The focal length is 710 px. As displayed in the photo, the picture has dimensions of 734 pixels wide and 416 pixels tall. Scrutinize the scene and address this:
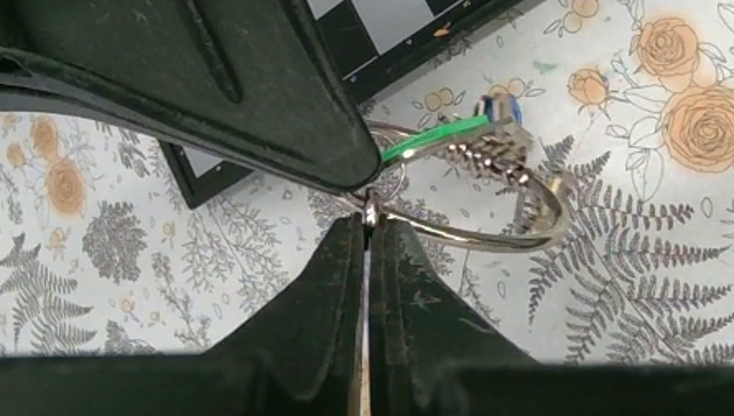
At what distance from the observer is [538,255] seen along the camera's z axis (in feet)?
1.181

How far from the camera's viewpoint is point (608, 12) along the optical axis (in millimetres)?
322

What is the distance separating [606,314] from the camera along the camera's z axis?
348mm

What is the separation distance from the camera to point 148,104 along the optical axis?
0.491 ft

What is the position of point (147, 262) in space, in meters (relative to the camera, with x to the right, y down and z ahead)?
(-0.149, 0.036, 0.491)

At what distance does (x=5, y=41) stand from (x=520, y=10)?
0.852 feet

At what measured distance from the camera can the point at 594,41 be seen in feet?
1.076

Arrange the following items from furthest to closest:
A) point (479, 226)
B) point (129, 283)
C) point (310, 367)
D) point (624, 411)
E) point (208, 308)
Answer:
point (129, 283)
point (208, 308)
point (479, 226)
point (310, 367)
point (624, 411)

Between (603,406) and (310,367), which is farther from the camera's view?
(310,367)

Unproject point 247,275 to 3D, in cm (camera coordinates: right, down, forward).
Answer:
(-7.4, 4.1, 45.1)

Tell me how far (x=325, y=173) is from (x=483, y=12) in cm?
20.1

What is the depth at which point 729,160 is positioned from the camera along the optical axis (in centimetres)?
31.0

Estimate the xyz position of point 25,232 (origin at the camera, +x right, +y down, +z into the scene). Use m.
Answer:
(-0.259, 0.018, 0.548)

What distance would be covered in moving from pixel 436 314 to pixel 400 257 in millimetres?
25

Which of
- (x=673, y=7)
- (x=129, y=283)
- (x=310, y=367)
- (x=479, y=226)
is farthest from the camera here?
(x=129, y=283)

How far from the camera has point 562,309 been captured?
1.177ft

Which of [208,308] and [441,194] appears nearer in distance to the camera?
[441,194]

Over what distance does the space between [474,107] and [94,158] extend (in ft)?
0.927

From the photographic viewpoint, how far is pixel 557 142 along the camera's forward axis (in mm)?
345

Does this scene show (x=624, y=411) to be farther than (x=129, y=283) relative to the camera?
No

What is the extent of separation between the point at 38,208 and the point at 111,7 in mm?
433

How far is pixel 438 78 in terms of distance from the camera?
0.369 metres

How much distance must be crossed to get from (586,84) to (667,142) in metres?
0.046
